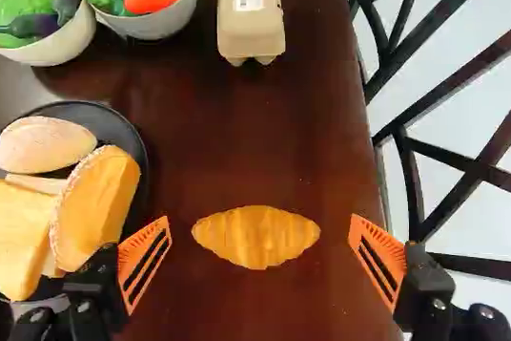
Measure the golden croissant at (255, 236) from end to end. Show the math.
Actual size ≈ 12.0 cm
Edge pixels: (199, 220), (303, 250)
Size in pixels = √((303 - 199)² + (250 - 220)²) = 108 px
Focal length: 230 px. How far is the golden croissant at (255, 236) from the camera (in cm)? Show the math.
Distance = focal length · actual size / size in pixels = 230 · 12.0 / 108 = 25.6 cm
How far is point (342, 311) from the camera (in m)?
0.256
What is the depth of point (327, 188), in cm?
30.1
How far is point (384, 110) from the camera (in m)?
1.138
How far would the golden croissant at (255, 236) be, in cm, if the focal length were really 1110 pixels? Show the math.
Distance = focal length · actual size / size in pixels = 1110 · 12.0 / 108 = 123.3 cm
